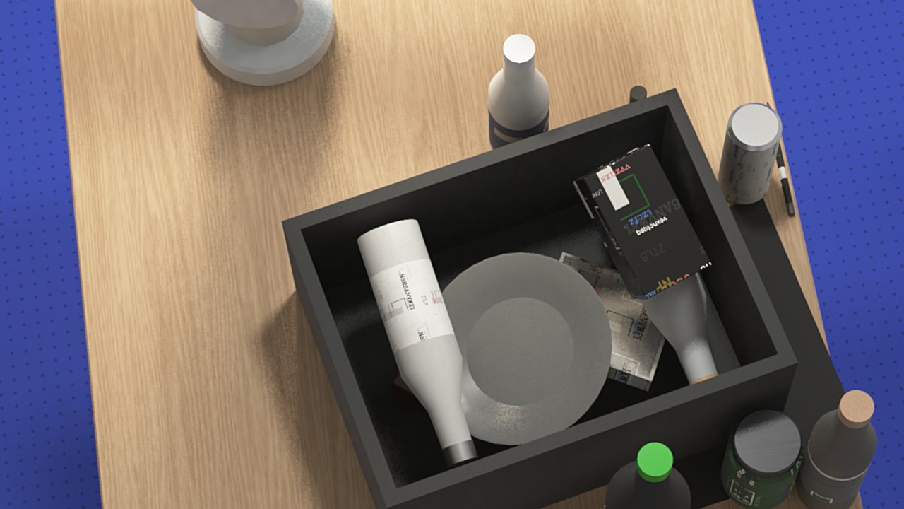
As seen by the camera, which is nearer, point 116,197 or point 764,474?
point 764,474

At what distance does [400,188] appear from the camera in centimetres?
238.3

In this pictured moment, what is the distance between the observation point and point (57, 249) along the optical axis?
345.3 cm

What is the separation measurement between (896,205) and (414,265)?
1.279 m

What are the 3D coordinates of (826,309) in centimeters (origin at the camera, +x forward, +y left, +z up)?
(339.4, -50.6, -7.5)

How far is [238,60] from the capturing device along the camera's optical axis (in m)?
2.594

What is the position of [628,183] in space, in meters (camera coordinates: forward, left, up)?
(2.322, -0.163, 0.066)

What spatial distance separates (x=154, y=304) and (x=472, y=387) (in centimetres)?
35.6

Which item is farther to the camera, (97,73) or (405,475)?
(97,73)

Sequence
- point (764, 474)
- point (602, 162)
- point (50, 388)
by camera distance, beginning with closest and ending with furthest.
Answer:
point (764, 474) < point (602, 162) < point (50, 388)

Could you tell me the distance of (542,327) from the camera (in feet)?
7.832

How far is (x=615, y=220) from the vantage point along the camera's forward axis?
2320 millimetres

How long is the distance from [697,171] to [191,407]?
55.1 cm

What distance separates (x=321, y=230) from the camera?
94.00 inches

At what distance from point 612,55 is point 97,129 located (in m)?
0.541

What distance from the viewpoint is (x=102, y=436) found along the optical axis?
2475 mm

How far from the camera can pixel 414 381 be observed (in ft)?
7.673
